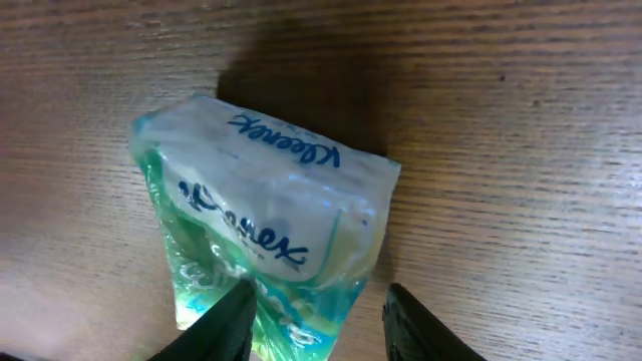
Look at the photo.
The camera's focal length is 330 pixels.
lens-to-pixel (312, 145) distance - 7 cm
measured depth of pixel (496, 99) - 6 cm
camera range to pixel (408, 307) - 8 cm
